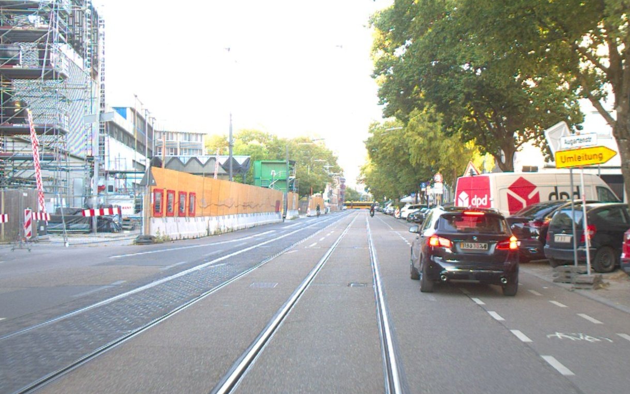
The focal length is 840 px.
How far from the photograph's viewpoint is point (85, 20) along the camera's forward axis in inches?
1795

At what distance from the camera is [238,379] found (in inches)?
294

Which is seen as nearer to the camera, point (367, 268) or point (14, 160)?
point (367, 268)

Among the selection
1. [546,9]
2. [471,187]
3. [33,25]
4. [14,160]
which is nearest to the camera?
[546,9]

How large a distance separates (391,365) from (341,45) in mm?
15718

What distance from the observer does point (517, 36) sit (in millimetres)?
20720

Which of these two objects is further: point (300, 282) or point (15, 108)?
point (15, 108)

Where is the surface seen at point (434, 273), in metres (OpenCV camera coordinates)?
(2.18, 1.33, 15.29)

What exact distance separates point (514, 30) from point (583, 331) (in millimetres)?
10901

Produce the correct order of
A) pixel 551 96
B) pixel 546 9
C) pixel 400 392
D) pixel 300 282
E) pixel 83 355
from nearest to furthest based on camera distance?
pixel 400 392 < pixel 83 355 < pixel 300 282 < pixel 546 9 < pixel 551 96

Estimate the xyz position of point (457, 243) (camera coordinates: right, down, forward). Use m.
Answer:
(2.50, 0.78, 14.70)

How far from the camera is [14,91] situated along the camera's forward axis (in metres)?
46.1

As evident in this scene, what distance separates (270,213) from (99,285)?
58.7m

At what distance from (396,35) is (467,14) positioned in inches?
71.4

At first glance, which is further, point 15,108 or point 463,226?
point 15,108

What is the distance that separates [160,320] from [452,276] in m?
5.95

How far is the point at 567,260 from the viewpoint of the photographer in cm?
2121

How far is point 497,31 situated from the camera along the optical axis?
21305 millimetres

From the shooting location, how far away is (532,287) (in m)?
16.7

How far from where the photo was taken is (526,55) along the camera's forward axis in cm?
2260

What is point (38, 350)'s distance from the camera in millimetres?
8834

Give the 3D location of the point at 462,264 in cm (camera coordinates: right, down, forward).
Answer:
(263, 115, 1493)

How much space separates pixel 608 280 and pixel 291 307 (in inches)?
294
